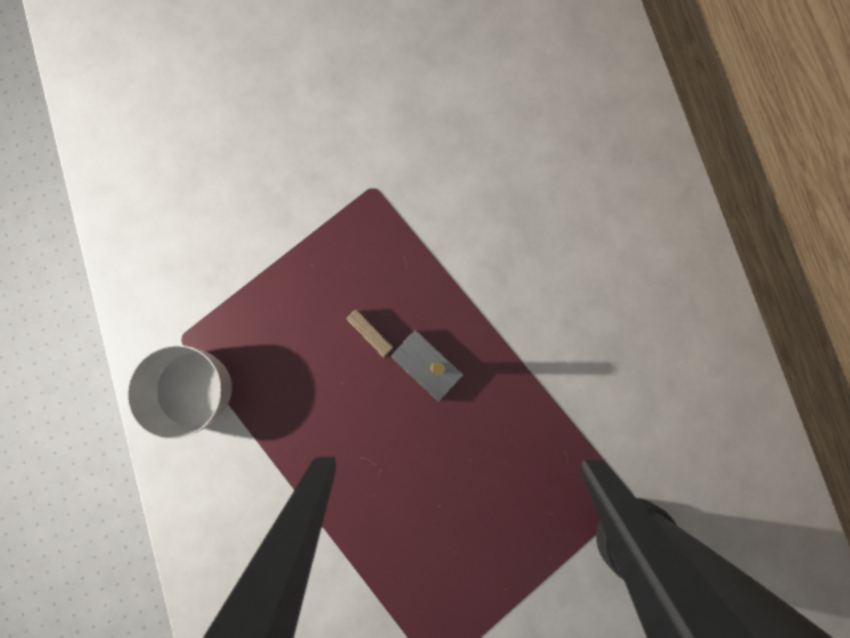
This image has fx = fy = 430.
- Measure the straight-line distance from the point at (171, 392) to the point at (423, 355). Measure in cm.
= 29.7
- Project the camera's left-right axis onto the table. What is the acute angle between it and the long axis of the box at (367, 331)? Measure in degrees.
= 46
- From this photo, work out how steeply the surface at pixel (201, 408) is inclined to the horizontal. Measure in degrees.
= 0
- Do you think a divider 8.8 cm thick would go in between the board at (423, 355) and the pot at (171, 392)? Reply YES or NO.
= YES.
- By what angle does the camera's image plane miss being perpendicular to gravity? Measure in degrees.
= 6
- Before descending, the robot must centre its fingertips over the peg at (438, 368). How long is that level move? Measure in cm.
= 2.6
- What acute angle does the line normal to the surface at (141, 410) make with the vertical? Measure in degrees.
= 84
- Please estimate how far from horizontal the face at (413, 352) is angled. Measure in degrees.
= 0
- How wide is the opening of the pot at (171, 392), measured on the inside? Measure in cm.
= 9.8
